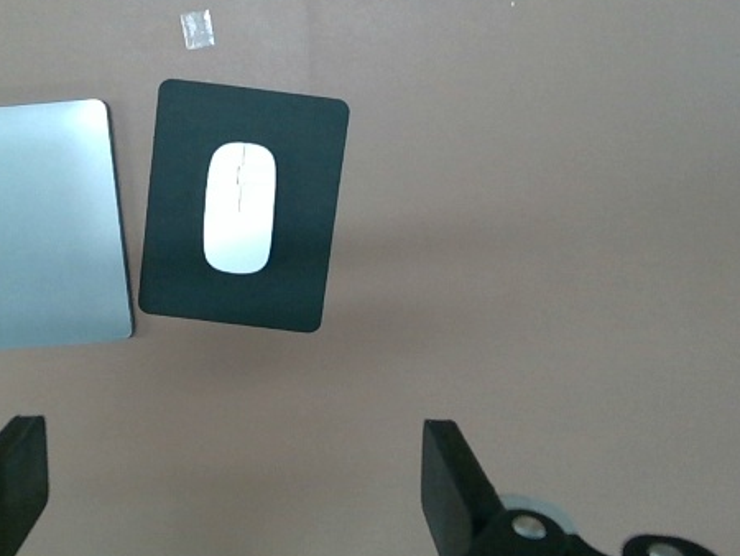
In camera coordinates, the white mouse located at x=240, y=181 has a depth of 54.8 cm.
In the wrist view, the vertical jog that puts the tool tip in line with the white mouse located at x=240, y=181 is 3.8 cm up.
